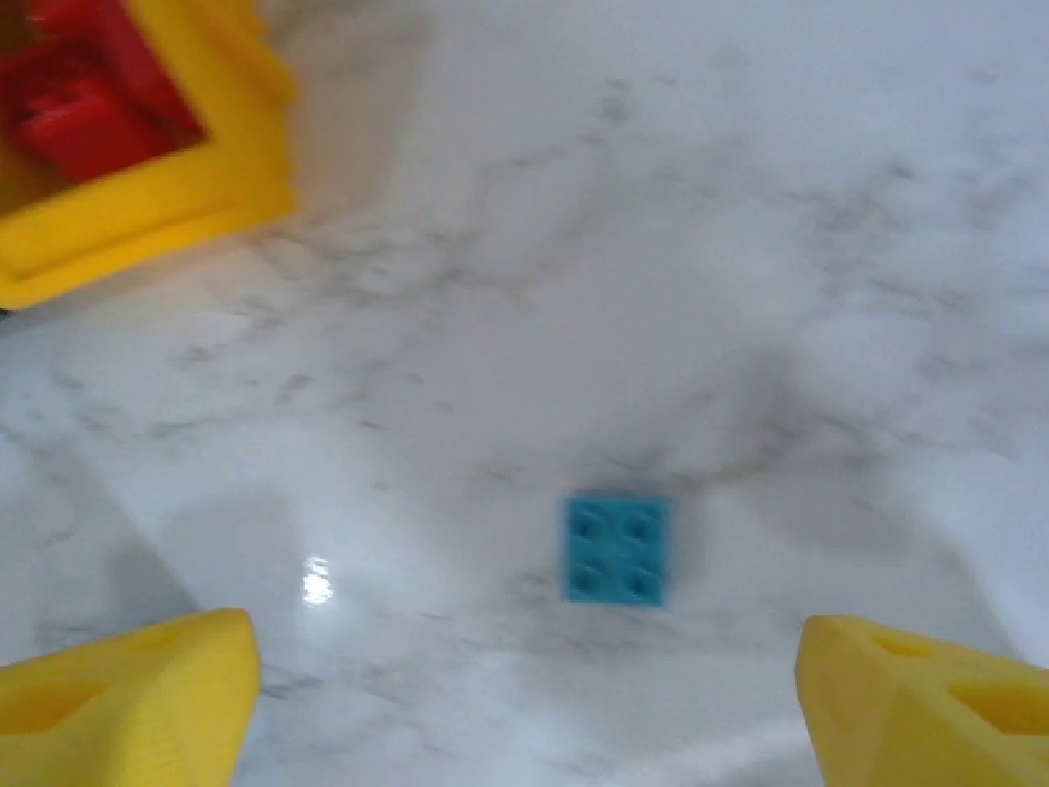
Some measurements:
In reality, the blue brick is 0.029 m wide.
